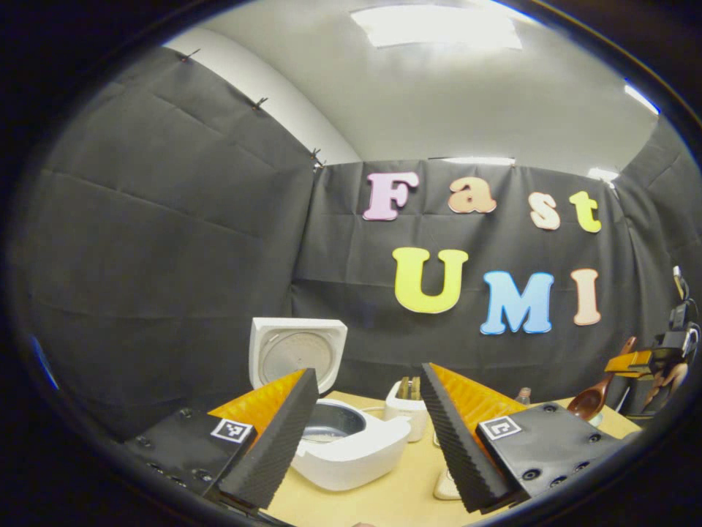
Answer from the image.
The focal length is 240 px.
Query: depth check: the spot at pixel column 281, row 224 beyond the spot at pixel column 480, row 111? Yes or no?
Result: no
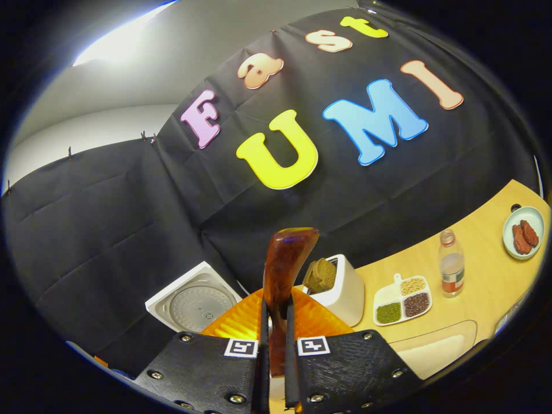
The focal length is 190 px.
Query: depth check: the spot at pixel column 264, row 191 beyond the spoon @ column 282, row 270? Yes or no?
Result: yes
